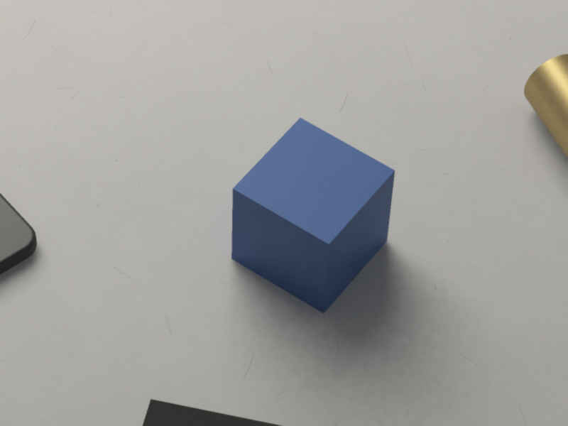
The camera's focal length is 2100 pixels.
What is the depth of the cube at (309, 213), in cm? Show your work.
Actual size: about 7.3 cm
Opposite edges: (270, 281), (350, 145)
Size in pixels = sqrt((350 - 270)^2 + (281 - 145)^2) = 158 px
Depth = focal length * actual size / size in pixels = 2100 * 7.3 / 158 = 97.0 cm
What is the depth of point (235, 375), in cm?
93.0
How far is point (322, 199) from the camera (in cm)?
92.7
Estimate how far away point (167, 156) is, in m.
1.007
